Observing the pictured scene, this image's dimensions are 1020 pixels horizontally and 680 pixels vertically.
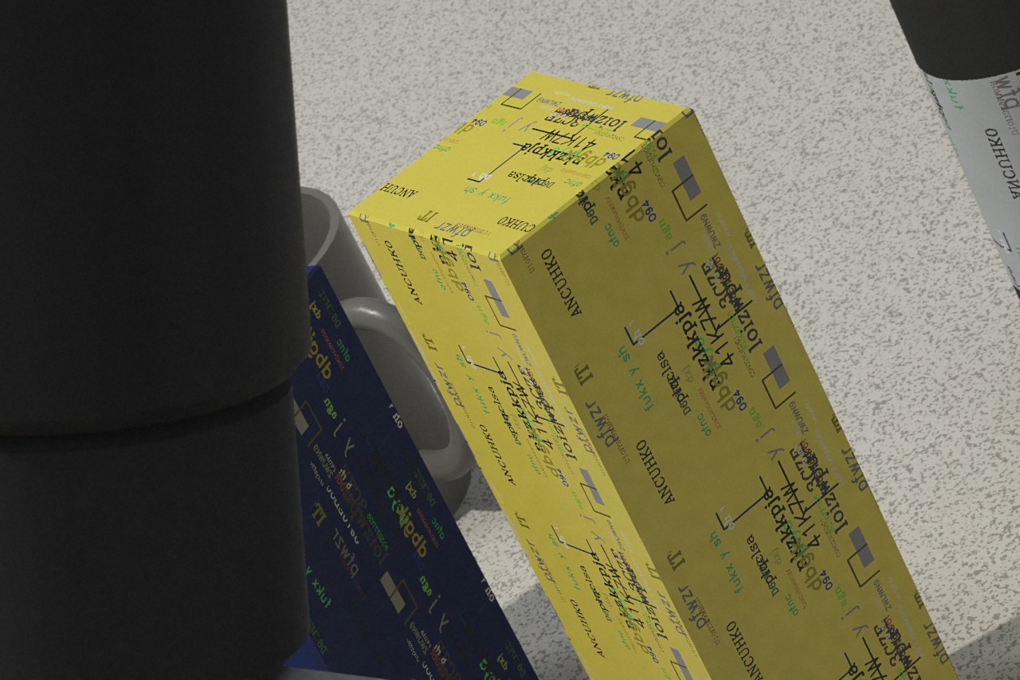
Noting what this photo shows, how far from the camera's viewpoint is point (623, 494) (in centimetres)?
96.9

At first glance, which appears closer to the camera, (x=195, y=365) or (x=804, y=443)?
(x=195, y=365)

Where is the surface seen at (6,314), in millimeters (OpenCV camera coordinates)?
(-76, -4, 620)

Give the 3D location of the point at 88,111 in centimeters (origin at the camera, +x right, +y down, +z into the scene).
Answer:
(-6.2, -3.4, 61.3)

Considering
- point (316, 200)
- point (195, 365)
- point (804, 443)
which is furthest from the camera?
point (316, 200)

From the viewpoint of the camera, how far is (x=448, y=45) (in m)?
1.583

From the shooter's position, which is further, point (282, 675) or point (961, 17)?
point (961, 17)

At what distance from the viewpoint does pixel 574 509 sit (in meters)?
0.995

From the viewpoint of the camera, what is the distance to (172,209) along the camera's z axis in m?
0.621

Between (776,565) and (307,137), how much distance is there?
59.9 centimetres

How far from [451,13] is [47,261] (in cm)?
99.7

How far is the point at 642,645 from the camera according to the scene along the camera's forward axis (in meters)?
1.015

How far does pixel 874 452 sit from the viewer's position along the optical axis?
1.212 m

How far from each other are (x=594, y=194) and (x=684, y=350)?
0.048m

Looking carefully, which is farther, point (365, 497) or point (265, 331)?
point (365, 497)

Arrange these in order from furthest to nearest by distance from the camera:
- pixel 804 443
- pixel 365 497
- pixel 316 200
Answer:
pixel 316 200 → pixel 365 497 → pixel 804 443

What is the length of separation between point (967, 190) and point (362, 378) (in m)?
0.302

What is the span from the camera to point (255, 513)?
2.119 feet

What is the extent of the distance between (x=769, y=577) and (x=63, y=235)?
16.14 inches

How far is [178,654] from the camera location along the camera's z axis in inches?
25.19

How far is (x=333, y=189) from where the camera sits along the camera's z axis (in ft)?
4.982

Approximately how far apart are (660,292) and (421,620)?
172 millimetres

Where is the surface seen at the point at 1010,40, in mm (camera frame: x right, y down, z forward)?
(135, -81, 1113)
